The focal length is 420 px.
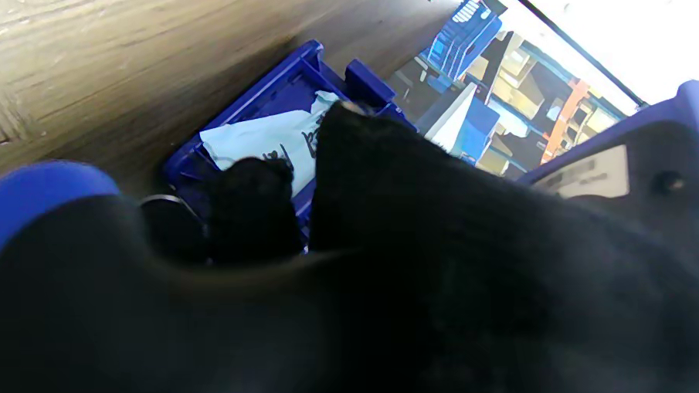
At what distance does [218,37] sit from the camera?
0.293 meters

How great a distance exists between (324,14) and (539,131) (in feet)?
2.734

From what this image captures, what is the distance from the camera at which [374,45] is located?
63.7cm

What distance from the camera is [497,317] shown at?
0.072 meters

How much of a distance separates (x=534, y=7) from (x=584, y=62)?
21.3 cm

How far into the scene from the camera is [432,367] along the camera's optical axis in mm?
71

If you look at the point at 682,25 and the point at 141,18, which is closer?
the point at 141,18

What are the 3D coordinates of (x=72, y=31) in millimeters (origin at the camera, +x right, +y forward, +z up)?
(-132, 191, 79)

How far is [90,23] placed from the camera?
198 millimetres

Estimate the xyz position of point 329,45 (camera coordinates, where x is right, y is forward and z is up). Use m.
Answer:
(-0.024, 0.482, 0.172)

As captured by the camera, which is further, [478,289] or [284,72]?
[284,72]

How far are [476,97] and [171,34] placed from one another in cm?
92.7

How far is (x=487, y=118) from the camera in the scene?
3.421ft

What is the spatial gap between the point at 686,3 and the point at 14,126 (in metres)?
2.249

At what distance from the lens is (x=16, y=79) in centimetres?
18.4

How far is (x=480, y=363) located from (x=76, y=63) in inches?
9.10

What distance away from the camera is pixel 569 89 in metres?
1.193

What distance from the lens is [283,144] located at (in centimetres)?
37.3

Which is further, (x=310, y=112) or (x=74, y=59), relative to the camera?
(x=310, y=112)

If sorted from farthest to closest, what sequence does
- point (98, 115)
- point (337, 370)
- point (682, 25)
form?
point (682, 25), point (98, 115), point (337, 370)

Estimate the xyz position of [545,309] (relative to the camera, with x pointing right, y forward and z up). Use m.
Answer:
(0.032, 0.071, -0.019)

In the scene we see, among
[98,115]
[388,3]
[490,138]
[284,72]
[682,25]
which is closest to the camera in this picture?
[98,115]

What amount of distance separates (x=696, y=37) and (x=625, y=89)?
86.6cm
